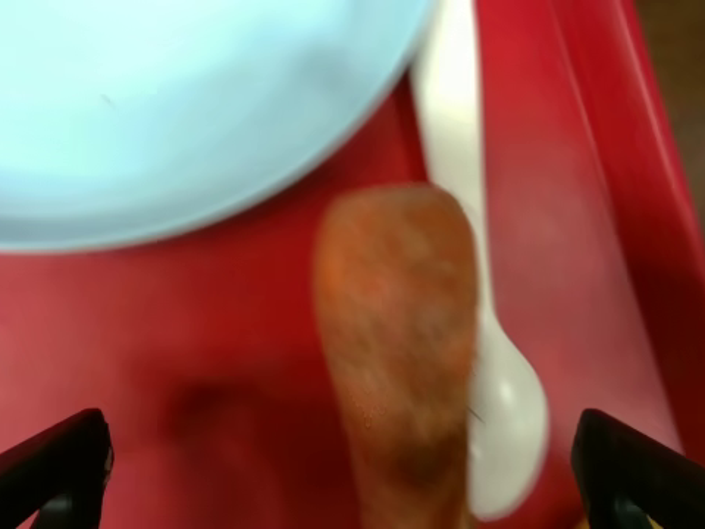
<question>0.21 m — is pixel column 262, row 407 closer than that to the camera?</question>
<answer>yes</answer>
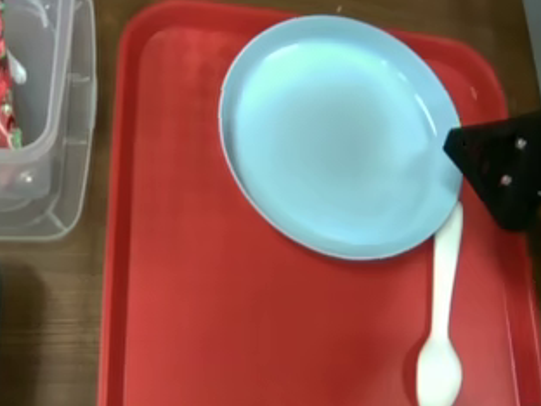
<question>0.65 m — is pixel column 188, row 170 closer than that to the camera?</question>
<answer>yes</answer>
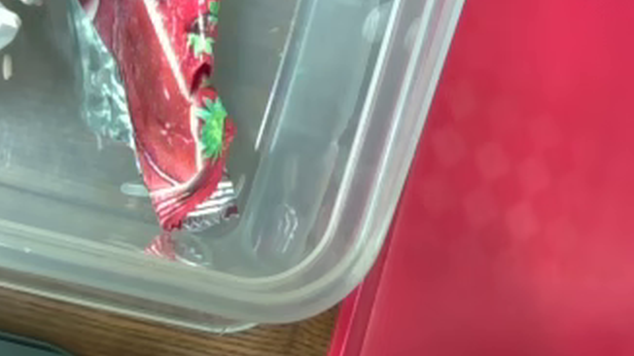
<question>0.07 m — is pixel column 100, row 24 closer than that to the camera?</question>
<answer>no</answer>
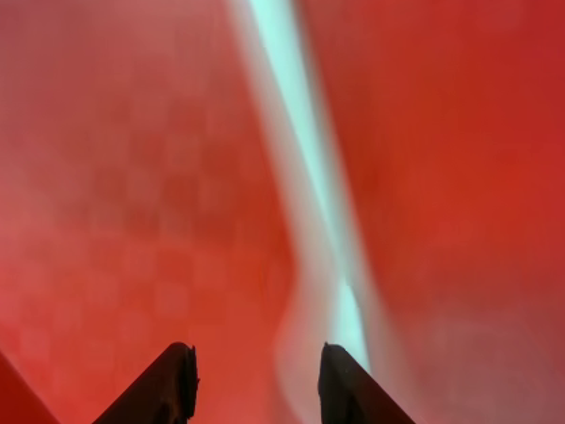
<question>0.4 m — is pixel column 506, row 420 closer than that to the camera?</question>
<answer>yes</answer>
